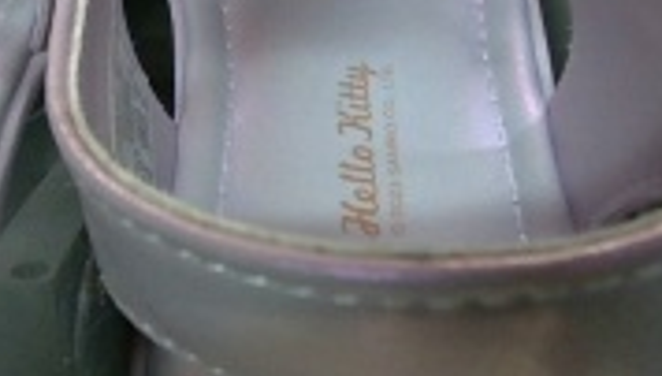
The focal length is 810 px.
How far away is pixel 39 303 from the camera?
0.068m

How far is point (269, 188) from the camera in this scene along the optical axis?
0.104m

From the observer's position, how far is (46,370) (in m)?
0.069

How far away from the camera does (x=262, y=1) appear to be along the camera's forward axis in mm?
124
